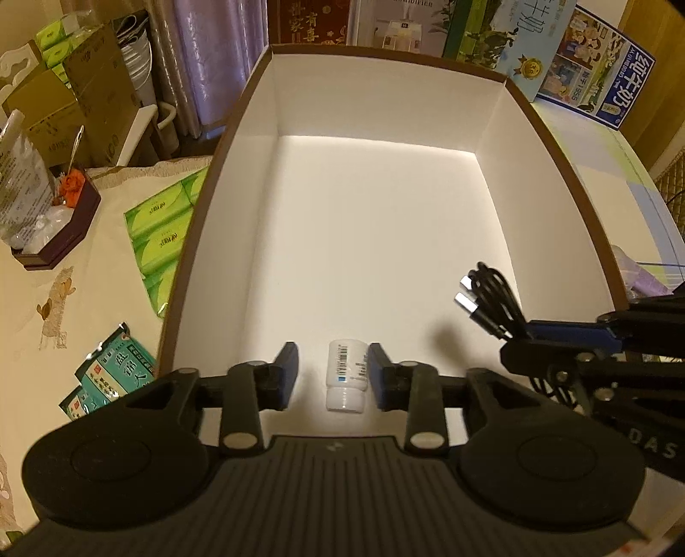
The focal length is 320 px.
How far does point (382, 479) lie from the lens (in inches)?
1.90

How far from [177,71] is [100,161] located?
683 millimetres

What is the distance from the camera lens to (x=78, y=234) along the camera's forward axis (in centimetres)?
57.2

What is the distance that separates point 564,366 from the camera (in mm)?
106

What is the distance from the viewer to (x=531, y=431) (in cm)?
5.4

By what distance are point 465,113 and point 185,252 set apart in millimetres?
309

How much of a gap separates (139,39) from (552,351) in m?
1.40

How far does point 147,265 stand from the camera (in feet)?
1.50

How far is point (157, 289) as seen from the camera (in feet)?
1.45

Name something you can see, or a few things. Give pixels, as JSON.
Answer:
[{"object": "cream cloth", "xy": [52, 309]}]

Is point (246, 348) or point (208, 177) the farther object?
point (246, 348)

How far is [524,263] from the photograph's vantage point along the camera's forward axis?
249mm

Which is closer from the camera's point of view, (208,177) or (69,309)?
(208,177)

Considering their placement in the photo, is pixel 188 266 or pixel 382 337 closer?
pixel 188 266

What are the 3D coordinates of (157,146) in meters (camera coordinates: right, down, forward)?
(-0.716, -0.498, 1.087)

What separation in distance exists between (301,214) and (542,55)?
0.48 meters

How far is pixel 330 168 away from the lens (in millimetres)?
316

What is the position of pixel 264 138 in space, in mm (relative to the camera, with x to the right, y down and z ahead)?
(-63, -119, 269)
